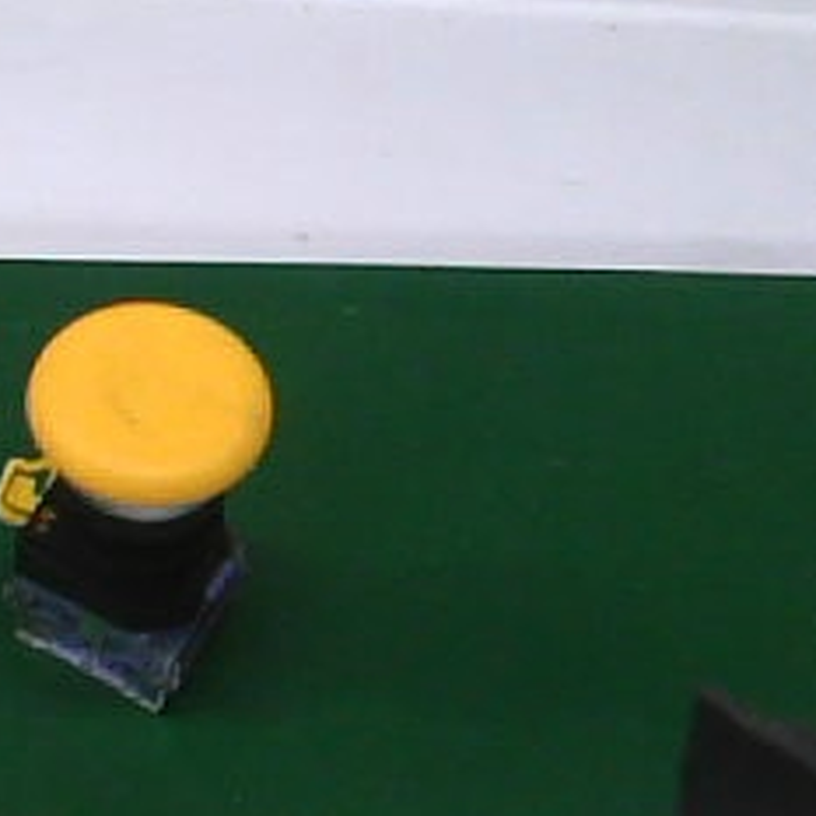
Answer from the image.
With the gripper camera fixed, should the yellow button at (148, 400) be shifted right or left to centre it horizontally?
Right
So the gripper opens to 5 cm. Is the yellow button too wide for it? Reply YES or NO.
NO
